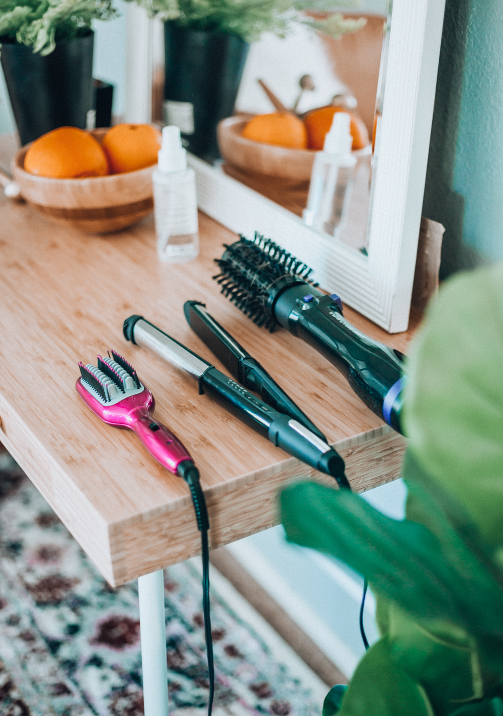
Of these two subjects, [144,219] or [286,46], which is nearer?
[286,46]

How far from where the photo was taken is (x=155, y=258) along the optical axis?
31.2 inches

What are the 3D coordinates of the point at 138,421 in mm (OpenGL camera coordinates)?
(-89, -50, -500)

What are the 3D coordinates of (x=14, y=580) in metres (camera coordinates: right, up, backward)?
(-0.43, -0.41, -1.15)

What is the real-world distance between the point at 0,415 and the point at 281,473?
277mm

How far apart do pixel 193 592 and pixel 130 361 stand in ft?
2.30

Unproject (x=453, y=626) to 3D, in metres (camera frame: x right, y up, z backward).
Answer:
(0.08, -0.10, -0.25)

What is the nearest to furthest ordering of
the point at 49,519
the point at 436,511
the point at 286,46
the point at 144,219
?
the point at 436,511
the point at 286,46
the point at 144,219
the point at 49,519

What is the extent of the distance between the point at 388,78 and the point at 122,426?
1.26ft

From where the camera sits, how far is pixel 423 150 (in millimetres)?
567

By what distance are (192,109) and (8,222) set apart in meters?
0.31

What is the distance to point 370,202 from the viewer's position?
63 cm

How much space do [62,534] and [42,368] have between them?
0.77 metres

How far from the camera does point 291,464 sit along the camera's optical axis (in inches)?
19.2

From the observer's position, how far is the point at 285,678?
3.34 feet

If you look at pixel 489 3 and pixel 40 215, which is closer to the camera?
pixel 489 3

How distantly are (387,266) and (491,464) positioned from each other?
1.37 feet

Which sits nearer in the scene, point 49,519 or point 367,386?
point 367,386

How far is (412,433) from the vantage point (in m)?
0.22

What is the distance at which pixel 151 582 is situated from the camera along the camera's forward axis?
538mm

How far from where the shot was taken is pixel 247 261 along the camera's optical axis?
2.11 feet

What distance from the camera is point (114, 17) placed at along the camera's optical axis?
874mm

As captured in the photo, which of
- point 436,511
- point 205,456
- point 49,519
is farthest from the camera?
point 49,519
